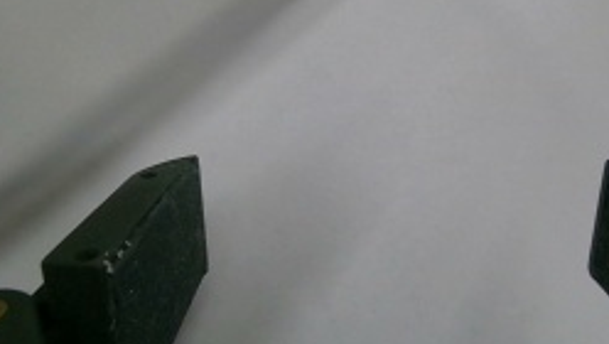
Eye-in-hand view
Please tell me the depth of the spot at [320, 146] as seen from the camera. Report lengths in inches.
In camera coordinates, the spot at [320, 146] has a depth of 5.6 inches.
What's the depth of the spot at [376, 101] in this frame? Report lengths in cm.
From where the picture was taken, the spot at [376, 101] is about 15.8 centimetres away.
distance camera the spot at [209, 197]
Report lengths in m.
The spot at [209, 197] appears at a camera distance of 0.125 metres.
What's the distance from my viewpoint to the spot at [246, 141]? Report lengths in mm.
In this image, the depth of the spot at [246, 141] is roughly 135 millimetres.
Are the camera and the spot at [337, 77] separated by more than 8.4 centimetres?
yes
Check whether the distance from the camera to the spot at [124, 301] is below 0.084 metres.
yes
